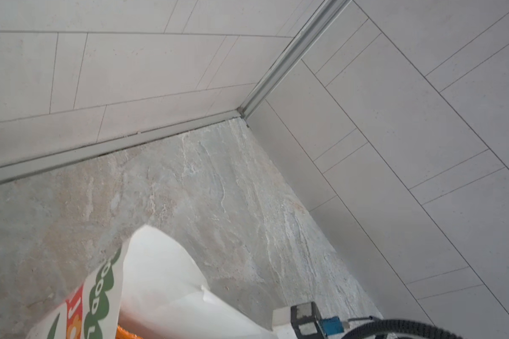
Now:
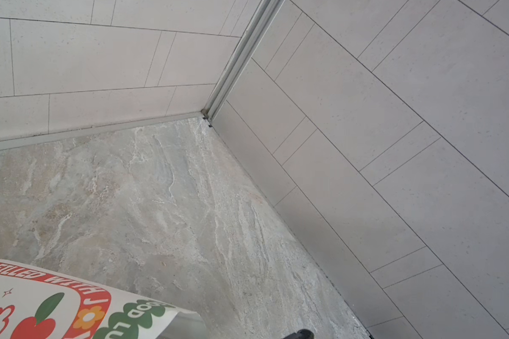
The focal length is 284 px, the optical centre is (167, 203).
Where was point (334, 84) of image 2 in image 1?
[394, 99]
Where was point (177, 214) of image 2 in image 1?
[232, 231]
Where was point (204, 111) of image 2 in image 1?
[240, 110]
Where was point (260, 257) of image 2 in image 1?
[308, 273]
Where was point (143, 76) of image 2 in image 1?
[196, 81]
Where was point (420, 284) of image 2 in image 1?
[455, 299]
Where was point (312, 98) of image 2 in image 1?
[367, 111]
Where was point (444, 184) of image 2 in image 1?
[499, 211]
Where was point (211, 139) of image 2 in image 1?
[252, 143]
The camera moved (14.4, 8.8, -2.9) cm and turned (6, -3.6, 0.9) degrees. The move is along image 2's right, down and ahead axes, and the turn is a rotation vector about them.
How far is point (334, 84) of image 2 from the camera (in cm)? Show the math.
In image 1: (394, 99)
Lens distortion: small, but non-square pixels can throw off triangulation
Depth by eye ≈ 59.1 cm
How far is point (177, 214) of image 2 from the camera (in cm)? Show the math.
In image 1: (232, 231)
Lens distortion: small
Without the rotation = (232, 231) rotated by (-6, 3.6, -0.9) degrees = (253, 261)
Parallax in x = 253 − 177 = 76 px
Pixels from centre = 253 − 167 = 86 px
Depth = (focal length × move right − pixels from centre × move ahead) ÷ parallax = (284 × 14.4 − 86 × (-2.9)) ÷ 76 = (4089.6 − (-249.4)) ÷ 76 = 4339 ÷ 76 = 57.1 cm
